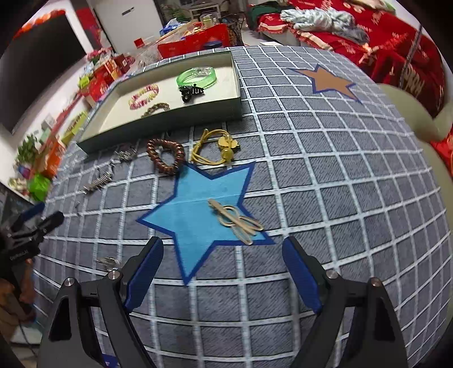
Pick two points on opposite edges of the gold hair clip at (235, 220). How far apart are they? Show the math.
True size ≈ 5.2 cm
Edge pixels: (208, 200), (254, 235)
Size in the image = √((254 - 208)² + (235 - 200)²) = 58 px
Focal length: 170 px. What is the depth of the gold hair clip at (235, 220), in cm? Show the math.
Distance = focal length · true size / size in the image = 170 · 5.2 / 58 = 15.2 cm
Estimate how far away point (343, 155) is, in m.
0.168
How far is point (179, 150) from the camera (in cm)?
18.5
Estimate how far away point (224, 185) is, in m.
0.176
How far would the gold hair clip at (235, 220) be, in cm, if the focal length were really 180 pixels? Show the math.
Distance = focal length · true size / size in the image = 180 · 5.2 / 58 = 16.1 cm
